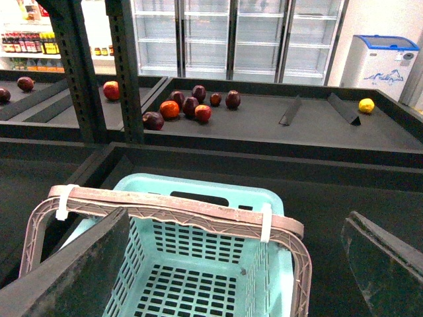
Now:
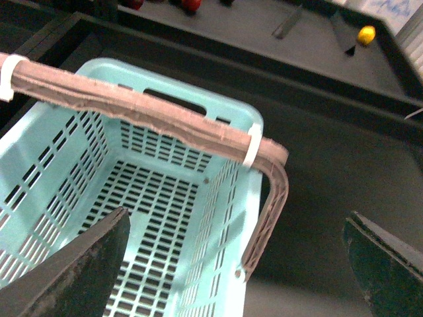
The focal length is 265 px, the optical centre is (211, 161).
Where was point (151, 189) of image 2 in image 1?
[189, 289]
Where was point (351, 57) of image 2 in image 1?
[359, 126]
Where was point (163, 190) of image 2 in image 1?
[201, 289]
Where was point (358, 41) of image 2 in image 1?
[360, 111]
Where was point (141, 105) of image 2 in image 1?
[166, 205]
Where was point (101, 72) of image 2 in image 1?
[133, 185]
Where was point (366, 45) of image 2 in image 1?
[369, 113]
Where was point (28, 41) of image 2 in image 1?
[73, 175]
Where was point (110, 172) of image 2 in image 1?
[147, 278]
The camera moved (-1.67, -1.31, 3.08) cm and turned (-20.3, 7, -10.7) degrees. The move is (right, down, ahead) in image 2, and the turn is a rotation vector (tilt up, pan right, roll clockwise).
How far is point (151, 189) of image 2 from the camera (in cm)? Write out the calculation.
Same point in image 1: (189, 289)
Lens distortion: small
Corrected for the turn = (189, 289) rotated by (20.3, -7, 10.7) degrees = (146, 180)
Disparity in y = 180 − 189 = -9 px, too small to triangulate
Estimated depth ≈ 49.0 cm
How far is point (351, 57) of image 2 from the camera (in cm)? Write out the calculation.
Same point in image 1: (359, 126)
Lens distortion: small
Corrected for the turn = (359, 126) rotated by (20.3, -7, 10.7) degrees = (343, 55)
Disparity in x = 343 − 351 = -8 px, too small to triangulate
Estimated depth ≈ 112.2 cm
